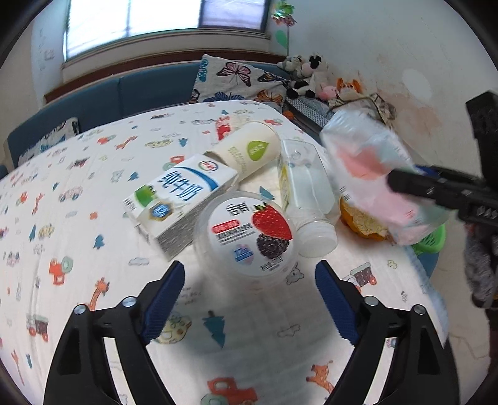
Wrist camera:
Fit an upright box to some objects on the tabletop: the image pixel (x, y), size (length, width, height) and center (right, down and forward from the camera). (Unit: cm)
- round plastic yogurt cup: [246, 240]; [8.1, 8.0, 4.6]; [-0.1, 3.7, 16.1] cm

